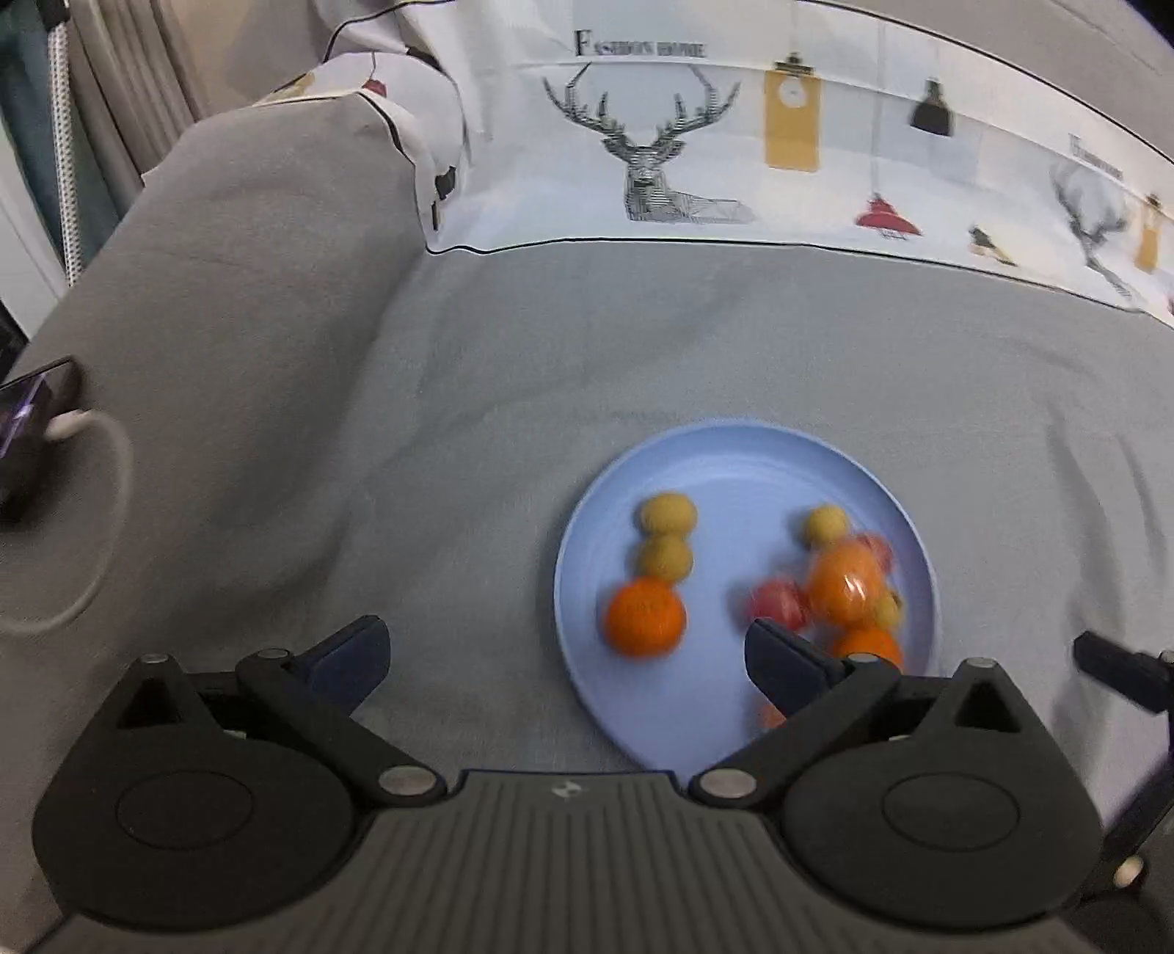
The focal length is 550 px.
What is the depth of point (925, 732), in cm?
6.2
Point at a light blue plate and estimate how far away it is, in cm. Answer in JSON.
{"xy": [682, 710], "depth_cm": 23.4}
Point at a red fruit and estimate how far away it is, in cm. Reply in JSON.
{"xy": [780, 601], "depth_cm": 23.6}
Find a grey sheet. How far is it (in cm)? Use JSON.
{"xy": [365, 422], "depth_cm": 32.4}
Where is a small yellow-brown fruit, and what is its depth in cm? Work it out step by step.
Position in the image: (666, 558)
Edge pixels: (640, 548), (692, 566)
Size in the image = √((692 - 640)² + (566 - 548)²) = 55 px
True size ≈ 2.7 cm
Distance = focal length · true size / size in the image = 550 · 2.7 / 55 = 27.0 cm
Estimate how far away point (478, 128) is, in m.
0.439
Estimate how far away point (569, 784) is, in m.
0.060
